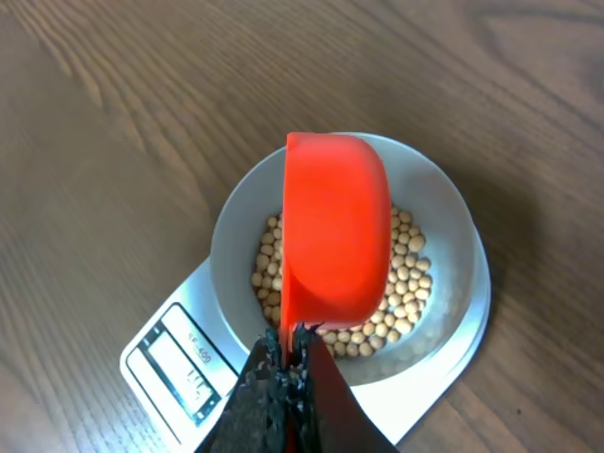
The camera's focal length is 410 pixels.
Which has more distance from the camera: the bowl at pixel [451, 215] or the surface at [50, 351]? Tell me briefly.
The farther one is the surface at [50, 351].
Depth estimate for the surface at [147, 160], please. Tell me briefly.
About 0.329 m from the camera.
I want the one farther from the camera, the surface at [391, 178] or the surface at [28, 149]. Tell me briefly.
The surface at [28, 149] is further away.
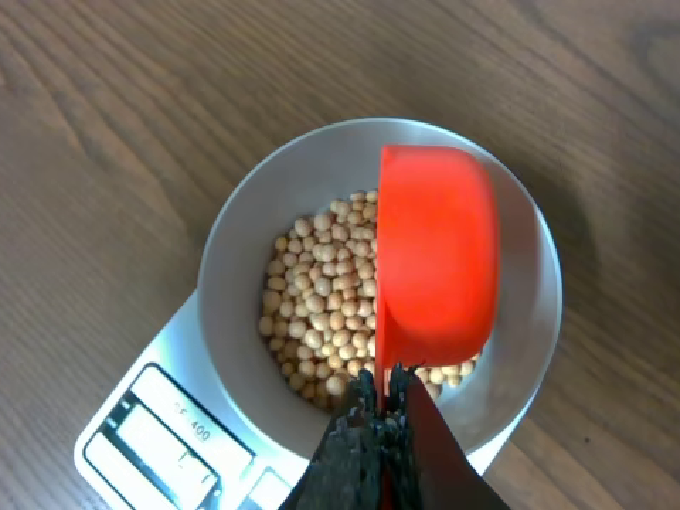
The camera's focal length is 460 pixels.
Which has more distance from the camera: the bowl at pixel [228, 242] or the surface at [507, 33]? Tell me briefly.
The farther one is the surface at [507, 33].
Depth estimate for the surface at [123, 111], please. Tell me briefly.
About 0.281 m from the camera.
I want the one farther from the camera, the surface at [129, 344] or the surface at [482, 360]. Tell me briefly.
The surface at [129, 344] is further away.
